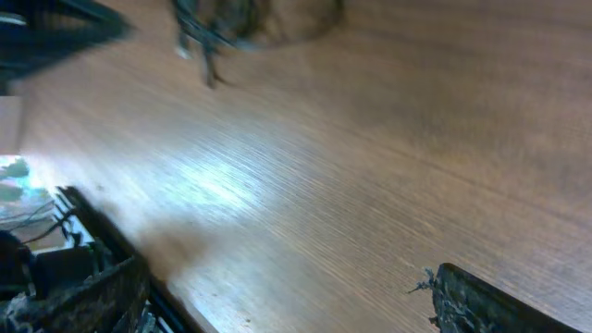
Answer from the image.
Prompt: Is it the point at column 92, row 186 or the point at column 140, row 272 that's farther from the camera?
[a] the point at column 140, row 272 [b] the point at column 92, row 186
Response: b

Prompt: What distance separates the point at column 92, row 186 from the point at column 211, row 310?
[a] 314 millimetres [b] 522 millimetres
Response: a

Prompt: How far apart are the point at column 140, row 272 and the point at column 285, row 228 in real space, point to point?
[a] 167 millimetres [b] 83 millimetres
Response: a

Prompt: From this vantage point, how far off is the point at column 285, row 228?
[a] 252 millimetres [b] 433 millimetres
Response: a

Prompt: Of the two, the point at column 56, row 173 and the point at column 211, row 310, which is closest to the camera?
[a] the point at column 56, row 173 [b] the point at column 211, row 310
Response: b

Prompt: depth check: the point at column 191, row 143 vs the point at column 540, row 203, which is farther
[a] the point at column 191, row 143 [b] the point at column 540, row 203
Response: a

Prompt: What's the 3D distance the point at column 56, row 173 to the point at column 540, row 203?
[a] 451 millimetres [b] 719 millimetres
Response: b

